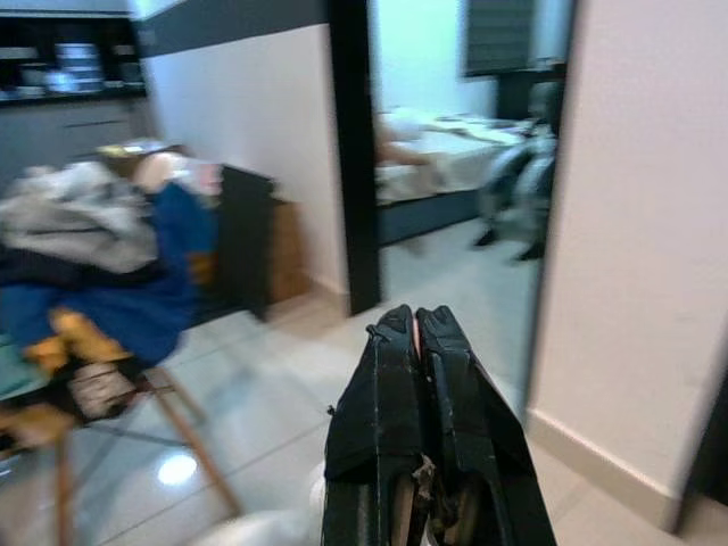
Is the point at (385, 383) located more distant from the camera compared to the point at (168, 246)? Nope.
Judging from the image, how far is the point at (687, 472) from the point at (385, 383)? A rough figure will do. About 0.96m.
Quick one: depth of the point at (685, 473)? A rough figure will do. About 0.79m.
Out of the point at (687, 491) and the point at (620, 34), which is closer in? The point at (620, 34).
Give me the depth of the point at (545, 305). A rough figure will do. About 0.92m.
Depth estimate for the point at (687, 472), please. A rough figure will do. About 0.79m.
